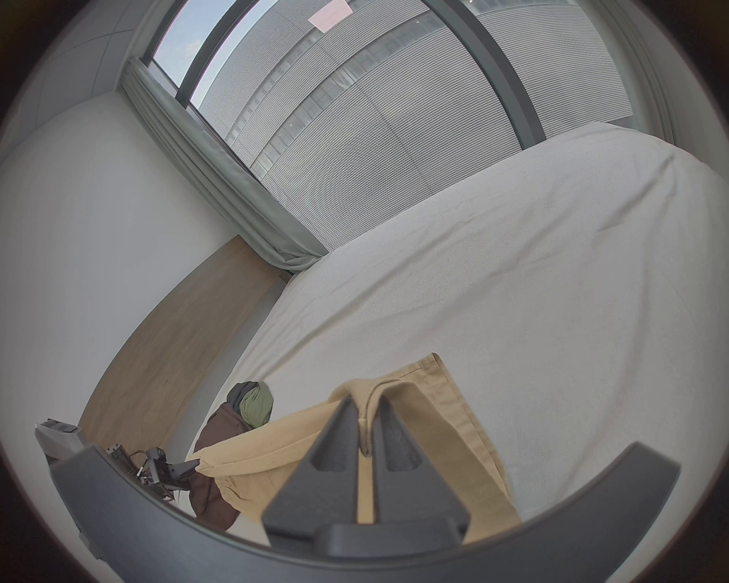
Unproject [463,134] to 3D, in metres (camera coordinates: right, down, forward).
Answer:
(0.484, -0.758, 0.721)

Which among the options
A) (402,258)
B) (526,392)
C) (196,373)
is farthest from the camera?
(196,373)

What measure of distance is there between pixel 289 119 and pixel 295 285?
93.1 centimetres

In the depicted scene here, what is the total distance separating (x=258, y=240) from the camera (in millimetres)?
1094

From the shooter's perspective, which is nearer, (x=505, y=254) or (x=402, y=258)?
(x=505, y=254)

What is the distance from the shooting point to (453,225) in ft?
1.637

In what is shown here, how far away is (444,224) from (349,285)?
0.349 meters

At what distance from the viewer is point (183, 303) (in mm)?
771

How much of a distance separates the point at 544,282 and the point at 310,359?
50.5 cm

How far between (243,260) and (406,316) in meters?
1.133

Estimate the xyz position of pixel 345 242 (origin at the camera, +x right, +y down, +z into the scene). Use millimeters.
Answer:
(-110, -318, 1225)

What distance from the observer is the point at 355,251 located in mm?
875

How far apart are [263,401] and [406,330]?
0.399 m

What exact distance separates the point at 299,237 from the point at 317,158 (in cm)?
47.0

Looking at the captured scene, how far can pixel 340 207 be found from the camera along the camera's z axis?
109.0cm

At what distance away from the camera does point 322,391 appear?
36.4 centimetres

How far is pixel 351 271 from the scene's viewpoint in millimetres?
718

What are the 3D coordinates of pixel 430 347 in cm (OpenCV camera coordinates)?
(10.4, 8.5, 28.6)

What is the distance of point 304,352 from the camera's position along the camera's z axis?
514mm

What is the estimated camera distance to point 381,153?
86.7cm

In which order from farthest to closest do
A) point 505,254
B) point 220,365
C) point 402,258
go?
1. point 220,365
2. point 402,258
3. point 505,254

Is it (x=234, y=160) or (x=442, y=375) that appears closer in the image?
(x=442, y=375)

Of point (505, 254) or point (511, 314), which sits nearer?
point (511, 314)
